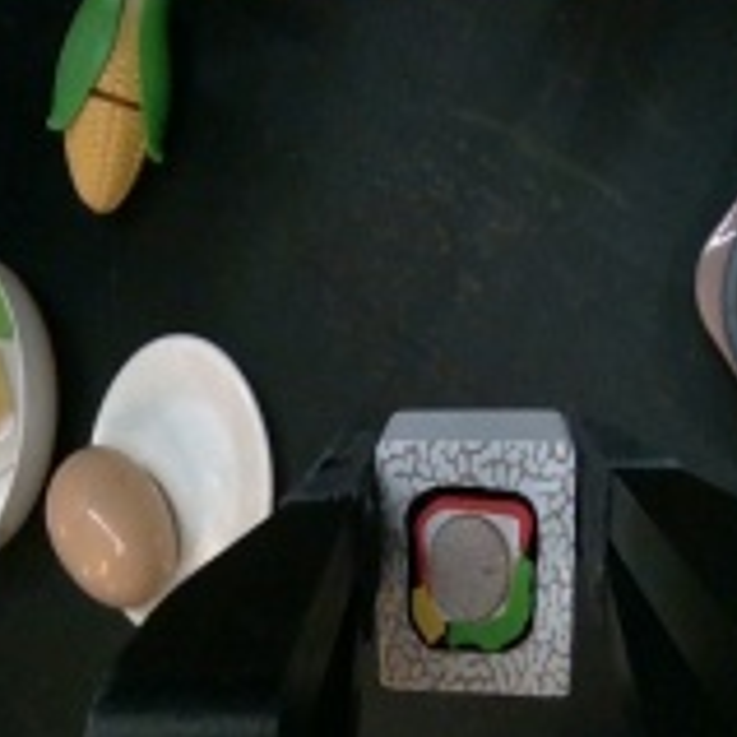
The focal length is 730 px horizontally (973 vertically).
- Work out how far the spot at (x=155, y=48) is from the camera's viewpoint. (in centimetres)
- 33 cm
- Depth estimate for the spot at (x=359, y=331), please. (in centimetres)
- 30 cm
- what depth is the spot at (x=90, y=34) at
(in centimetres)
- 32 cm
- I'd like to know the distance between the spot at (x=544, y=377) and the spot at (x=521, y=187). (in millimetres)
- 54 mm
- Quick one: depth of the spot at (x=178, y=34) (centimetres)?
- 36 cm
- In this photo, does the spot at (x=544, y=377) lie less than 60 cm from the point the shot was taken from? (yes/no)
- Yes
